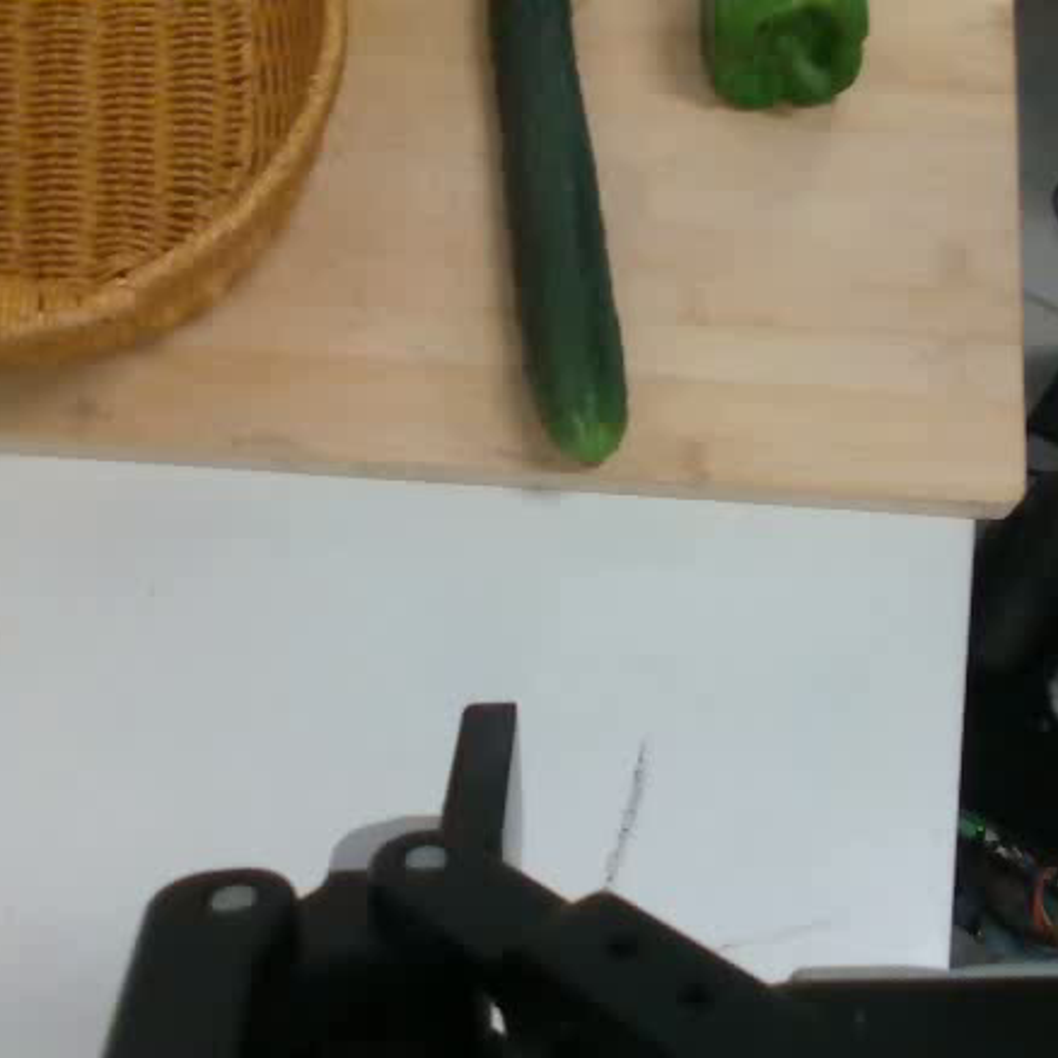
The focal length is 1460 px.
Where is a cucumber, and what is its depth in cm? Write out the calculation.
Position in the image: (576, 358)
Edge pixels: (511, 235), (603, 224)
Apparent span = √((603 - 511)² + (235 - 224)²) = 93 px
True span ≈ 3.7 cm
Distance = focal length · true span / apparent span = 1460 · 3.7 / 93 = 58.1 cm
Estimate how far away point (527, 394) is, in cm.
58.9
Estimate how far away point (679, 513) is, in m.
0.592
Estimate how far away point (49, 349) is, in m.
0.502
